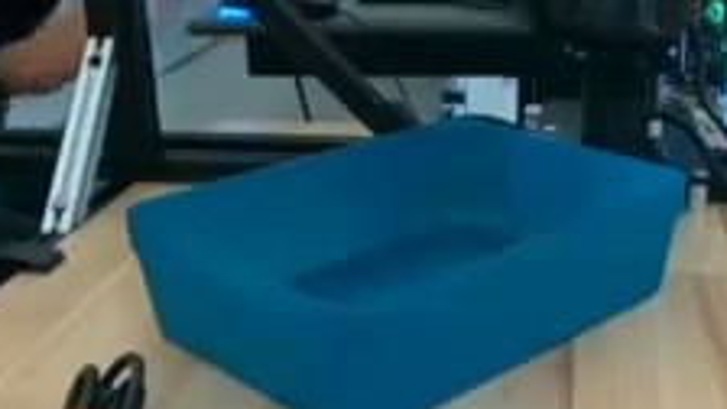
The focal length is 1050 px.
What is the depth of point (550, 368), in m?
0.513
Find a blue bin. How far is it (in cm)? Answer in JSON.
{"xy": [345, 251], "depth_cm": 64.2}
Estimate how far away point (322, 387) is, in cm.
45.1
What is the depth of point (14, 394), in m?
0.494
